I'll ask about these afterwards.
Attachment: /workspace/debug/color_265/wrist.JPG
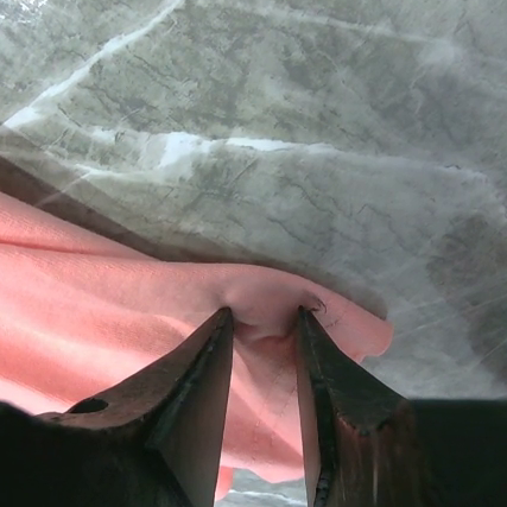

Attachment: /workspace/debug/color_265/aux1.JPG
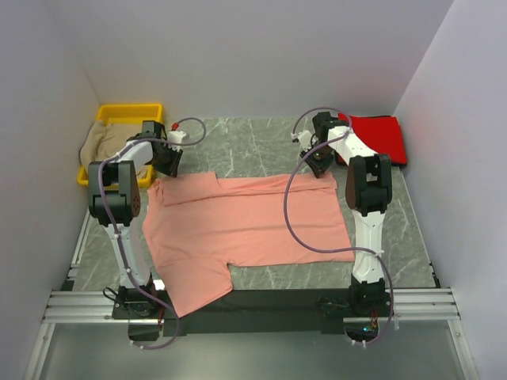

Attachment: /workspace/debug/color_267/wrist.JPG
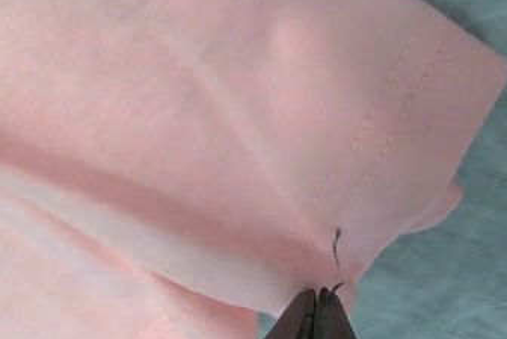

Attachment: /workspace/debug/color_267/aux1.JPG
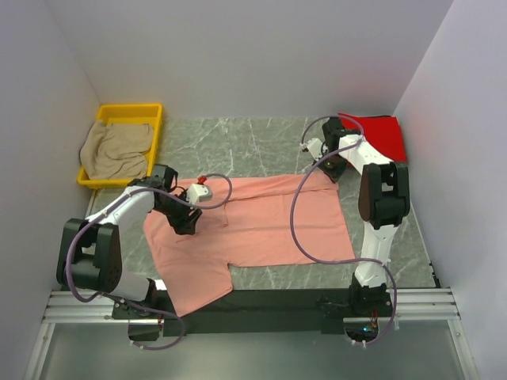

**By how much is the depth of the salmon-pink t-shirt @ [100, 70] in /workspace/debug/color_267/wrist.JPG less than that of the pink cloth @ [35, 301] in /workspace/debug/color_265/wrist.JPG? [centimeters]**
2.4 centimeters

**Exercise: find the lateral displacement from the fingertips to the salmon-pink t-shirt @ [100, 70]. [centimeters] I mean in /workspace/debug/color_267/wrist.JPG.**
left: 4.2 centimeters

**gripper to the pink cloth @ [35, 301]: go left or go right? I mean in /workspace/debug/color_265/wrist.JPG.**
left

